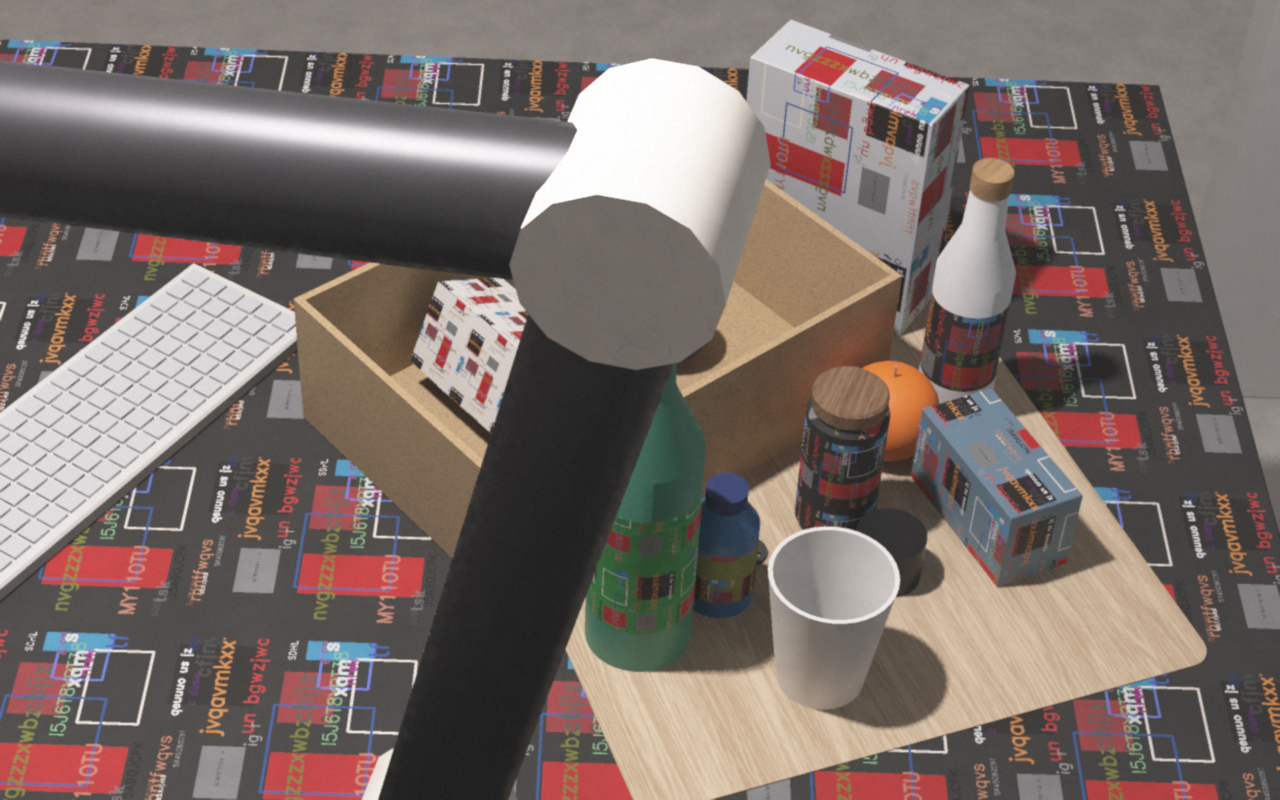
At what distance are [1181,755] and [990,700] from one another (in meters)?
0.13

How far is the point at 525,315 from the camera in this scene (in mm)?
1751

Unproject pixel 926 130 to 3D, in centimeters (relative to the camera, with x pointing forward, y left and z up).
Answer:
(173.0, -21.8, 20.5)

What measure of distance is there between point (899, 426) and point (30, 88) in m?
0.86

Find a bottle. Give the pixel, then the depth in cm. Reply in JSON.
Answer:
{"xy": [726, 548], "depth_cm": 158.5}

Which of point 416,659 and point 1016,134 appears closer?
point 416,659

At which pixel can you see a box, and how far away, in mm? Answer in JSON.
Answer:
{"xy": [863, 147], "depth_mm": 1773}

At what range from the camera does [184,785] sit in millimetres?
1508

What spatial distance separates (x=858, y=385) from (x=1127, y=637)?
0.27m

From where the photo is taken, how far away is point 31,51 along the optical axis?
6.963 feet

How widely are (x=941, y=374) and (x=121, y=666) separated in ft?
2.14

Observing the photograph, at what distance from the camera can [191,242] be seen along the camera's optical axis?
1.93m

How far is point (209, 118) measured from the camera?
0.99 m

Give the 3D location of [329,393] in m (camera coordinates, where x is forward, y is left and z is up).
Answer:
(1.713, 0.234, 0.005)

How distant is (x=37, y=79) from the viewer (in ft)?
3.33

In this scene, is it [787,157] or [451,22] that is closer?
[787,157]

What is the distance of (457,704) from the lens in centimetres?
117.6

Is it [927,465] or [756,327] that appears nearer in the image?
[927,465]

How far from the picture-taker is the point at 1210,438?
179.5 cm
